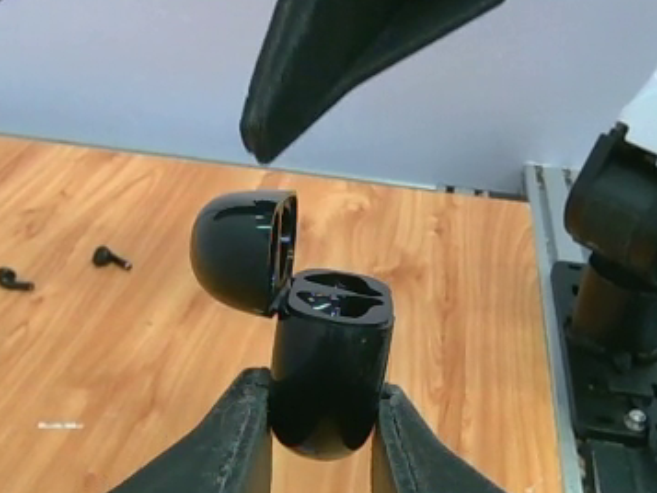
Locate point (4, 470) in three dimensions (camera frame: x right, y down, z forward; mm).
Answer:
(-179, 123, 385)

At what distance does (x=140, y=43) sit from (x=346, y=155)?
0.831ft

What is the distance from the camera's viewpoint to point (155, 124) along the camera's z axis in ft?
2.743

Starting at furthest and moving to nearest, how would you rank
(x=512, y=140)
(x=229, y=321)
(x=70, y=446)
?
(x=512, y=140)
(x=229, y=321)
(x=70, y=446)

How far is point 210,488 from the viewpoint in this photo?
8.5cm

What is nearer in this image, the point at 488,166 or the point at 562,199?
the point at 562,199

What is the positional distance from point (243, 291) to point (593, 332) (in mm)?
419

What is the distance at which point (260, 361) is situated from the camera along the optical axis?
0.478m

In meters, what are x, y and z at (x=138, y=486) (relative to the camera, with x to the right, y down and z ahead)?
(-0.023, 0.029, 0.086)

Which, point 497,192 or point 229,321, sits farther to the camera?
point 497,192

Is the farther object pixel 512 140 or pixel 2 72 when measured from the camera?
pixel 2 72

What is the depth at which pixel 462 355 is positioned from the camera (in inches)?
19.52

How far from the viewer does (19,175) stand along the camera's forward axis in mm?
691

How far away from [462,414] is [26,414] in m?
0.267

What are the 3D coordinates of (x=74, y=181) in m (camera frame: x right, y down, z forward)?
(-0.243, -0.062, 0.691)

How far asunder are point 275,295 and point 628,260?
36.8 centimetres

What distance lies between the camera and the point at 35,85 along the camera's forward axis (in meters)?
0.837

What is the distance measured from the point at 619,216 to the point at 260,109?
35.2 cm

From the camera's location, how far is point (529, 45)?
2.384 feet

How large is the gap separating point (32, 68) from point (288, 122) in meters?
0.785

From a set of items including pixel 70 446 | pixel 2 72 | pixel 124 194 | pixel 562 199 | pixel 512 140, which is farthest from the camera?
pixel 2 72

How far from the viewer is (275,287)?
0.121m

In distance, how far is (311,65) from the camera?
13.6 cm
